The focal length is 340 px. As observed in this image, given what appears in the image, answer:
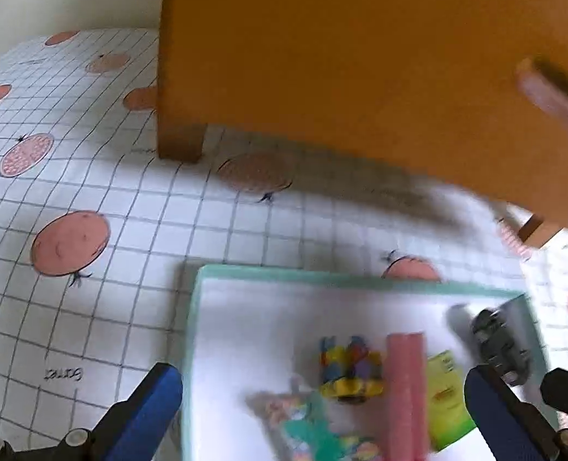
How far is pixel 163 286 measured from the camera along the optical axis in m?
0.211

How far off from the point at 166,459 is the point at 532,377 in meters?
0.309

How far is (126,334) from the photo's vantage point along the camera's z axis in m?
0.183

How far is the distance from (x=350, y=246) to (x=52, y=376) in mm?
246

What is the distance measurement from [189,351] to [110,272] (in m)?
0.080

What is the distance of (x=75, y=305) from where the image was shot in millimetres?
185

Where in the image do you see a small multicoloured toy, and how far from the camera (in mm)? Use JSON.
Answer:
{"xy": [350, 373], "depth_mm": 184}

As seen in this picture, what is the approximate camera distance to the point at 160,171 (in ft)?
0.891

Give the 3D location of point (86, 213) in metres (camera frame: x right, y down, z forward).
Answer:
(-0.156, -0.017, 0.230)

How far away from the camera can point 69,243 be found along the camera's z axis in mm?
211

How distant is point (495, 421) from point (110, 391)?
0.627 ft

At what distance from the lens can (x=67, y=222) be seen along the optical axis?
22.1cm

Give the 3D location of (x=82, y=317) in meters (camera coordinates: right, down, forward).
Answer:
(-0.131, 0.052, 0.182)

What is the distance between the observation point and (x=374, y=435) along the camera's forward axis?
179 millimetres

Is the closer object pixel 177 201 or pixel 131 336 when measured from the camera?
pixel 131 336

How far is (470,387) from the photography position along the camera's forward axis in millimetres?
91

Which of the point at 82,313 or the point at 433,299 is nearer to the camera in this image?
the point at 82,313

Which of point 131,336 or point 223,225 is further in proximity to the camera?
point 223,225
